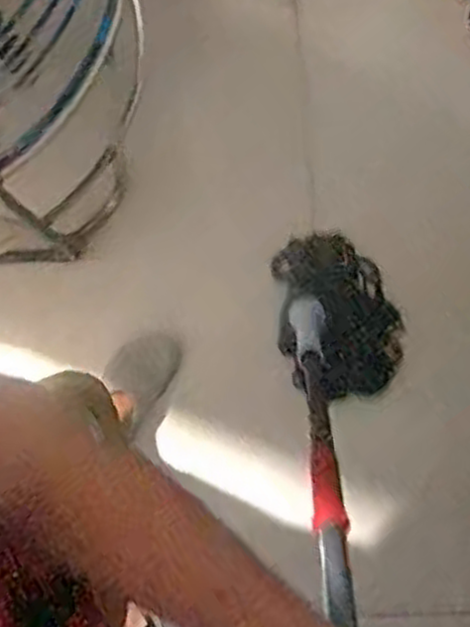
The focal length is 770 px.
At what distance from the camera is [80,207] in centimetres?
128.7

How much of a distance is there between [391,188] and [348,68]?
0.261 m

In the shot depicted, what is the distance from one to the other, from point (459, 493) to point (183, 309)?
23.67 inches

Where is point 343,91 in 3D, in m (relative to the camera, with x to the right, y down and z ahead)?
(0.224, -0.458, 1.537)

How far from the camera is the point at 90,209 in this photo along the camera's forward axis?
1.310 metres

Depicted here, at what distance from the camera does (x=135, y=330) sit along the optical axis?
4.458 feet

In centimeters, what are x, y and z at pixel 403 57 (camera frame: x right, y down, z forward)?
(34.2, -52.0, 150.2)

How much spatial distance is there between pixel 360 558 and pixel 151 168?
80.0 centimetres

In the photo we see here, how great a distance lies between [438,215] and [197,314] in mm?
548

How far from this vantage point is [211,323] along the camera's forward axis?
1351mm

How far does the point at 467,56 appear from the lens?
4.839 ft

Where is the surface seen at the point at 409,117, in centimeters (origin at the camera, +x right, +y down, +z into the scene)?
(35.4, -40.1, 152.9)

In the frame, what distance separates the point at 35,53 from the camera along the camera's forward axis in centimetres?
80.6

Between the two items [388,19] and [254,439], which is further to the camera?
[388,19]

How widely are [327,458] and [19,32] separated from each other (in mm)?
550

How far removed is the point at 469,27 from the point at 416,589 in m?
1.044

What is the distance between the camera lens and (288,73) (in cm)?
153.5

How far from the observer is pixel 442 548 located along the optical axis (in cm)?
147.0

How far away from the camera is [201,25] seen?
1.482 meters
